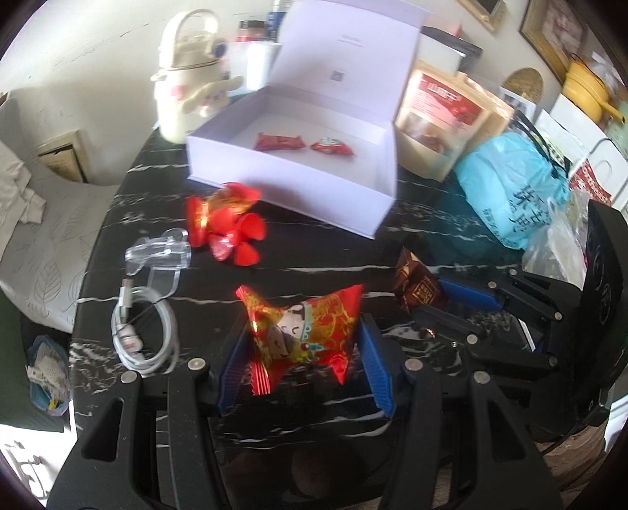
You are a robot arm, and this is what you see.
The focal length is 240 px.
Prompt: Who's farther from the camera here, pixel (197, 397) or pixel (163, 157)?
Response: pixel (163, 157)

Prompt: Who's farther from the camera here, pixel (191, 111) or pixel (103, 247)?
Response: pixel (191, 111)

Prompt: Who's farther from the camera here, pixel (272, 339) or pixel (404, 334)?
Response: pixel (404, 334)

